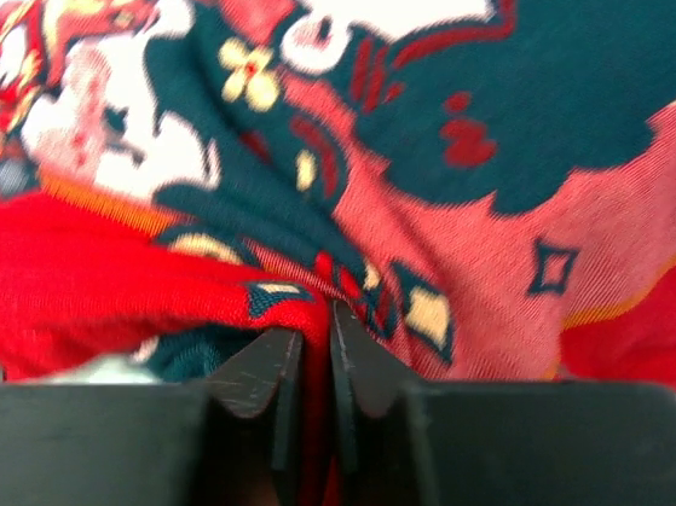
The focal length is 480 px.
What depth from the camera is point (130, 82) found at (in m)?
0.17

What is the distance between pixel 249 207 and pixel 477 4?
10.8 centimetres

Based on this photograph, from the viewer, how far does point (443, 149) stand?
15.6cm

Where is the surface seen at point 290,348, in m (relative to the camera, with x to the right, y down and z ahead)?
(-0.010, 0.020, 0.100)

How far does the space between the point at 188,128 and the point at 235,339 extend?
7.6cm

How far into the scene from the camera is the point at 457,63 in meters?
0.16

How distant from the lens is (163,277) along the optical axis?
13.1 cm

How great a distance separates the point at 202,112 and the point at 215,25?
0.04m

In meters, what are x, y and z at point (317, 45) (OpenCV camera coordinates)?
(-0.008, -0.076, 0.170)

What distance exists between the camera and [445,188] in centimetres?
15.2

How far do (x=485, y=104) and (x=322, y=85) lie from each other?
5.6 centimetres

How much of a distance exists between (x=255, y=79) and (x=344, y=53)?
3.3 cm

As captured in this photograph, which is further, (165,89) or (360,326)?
(165,89)

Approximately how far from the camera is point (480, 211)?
5.86 inches

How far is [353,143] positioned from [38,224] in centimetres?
10.9

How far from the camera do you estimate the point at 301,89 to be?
0.543ft

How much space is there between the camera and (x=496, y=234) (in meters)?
0.15

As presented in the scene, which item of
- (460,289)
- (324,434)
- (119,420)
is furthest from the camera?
(460,289)

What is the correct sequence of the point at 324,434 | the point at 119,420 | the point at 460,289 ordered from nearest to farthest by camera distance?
the point at 119,420 → the point at 324,434 → the point at 460,289

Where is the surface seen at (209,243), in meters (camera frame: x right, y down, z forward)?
(-0.038, -0.003, 0.142)

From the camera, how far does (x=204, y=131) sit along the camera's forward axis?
159mm

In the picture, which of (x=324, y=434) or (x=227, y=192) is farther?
(x=227, y=192)
